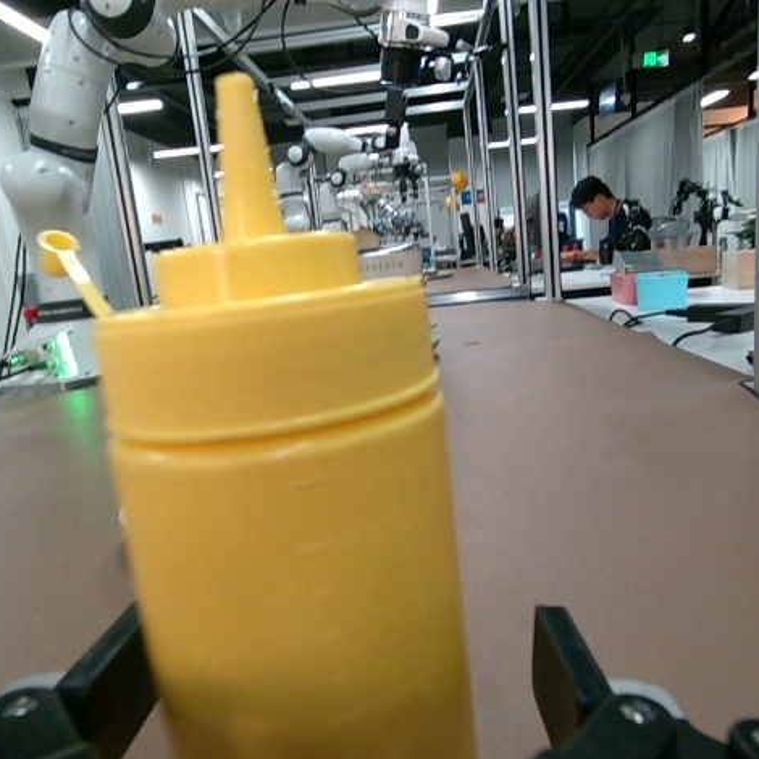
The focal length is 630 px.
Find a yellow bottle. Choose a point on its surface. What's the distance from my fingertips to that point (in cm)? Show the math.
Where the fingertips would meet: pixel (355, 617), depth ≈ 16.4 cm
Yellow bottle: pixel (275, 402), depth ≈ 9.2 cm
Forward = object depth − fingertip depth = 9.2 − 16.4 = -7.2 cm
Right of the fingertips ≈ -0.7 cm
Down from the fingertips ≈ -5.8 cm
Total distance = √(forward² + right² + down²) = √((-7.2)² + (-0.7)² + (-5.8)²) = 9.3 cm
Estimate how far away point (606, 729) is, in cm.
10.0
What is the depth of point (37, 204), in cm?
102.7
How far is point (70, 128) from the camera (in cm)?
106.5
